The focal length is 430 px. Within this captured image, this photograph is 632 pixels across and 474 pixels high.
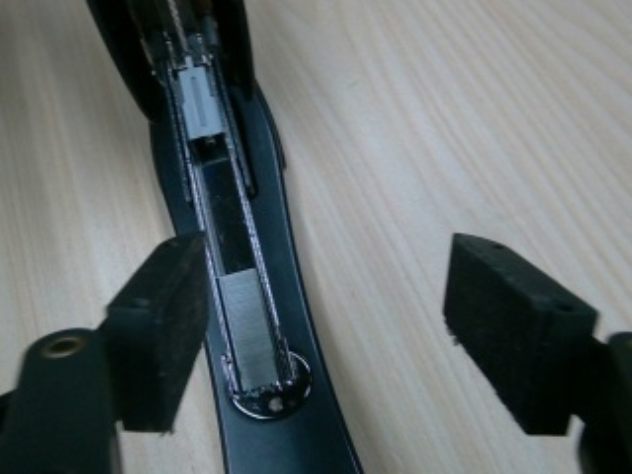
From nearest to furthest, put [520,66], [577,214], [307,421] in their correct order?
[307,421]
[577,214]
[520,66]

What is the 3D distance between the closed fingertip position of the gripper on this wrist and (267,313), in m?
0.03

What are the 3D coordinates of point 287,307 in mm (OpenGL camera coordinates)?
(-10, -25, -152)

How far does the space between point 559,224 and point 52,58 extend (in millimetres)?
247

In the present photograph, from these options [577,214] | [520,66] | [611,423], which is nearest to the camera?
[611,423]

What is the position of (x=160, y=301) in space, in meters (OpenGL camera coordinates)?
(-0.025, -0.011, -0.069)

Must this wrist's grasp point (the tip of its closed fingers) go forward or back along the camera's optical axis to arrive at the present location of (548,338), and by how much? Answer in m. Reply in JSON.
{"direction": "back", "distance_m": 0.043}

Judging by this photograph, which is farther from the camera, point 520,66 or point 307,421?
point 520,66

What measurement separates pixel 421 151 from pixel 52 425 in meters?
0.17

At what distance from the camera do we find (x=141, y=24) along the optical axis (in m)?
0.14

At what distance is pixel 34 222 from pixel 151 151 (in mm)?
58

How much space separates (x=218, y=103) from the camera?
0.15m

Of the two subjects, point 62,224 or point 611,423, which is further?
point 62,224

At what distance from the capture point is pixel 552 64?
0.21 meters

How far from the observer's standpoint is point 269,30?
0.21 meters

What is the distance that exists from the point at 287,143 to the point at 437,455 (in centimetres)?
13.7

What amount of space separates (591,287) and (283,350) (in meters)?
0.13

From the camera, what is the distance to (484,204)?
184 mm

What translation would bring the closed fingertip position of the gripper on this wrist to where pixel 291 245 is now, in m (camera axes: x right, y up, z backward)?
(-0.011, 0.003, -0.047)

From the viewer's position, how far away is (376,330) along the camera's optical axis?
166 mm

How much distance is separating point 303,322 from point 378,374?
0.04 metres

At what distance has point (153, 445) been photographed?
152 mm

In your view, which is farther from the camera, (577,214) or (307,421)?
(577,214)

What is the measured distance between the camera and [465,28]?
0.21 meters

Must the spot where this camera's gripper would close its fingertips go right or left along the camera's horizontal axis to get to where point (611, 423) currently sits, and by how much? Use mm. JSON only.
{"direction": "right", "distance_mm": 40}

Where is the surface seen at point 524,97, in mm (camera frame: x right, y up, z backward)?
(95, 64, -201)

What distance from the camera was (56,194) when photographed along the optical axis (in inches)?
7.15
